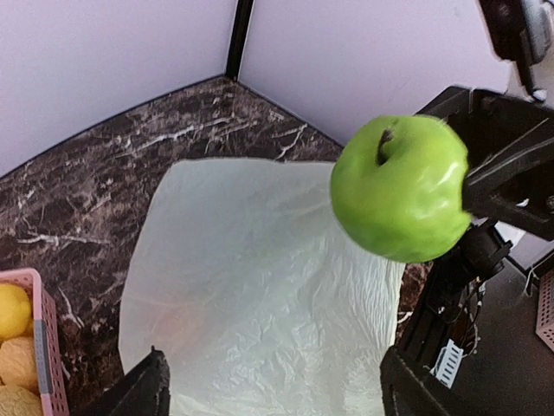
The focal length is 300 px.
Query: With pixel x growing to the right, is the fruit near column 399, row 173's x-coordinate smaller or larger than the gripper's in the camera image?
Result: larger
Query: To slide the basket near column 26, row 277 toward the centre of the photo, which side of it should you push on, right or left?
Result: left
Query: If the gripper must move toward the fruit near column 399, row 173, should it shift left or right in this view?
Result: right
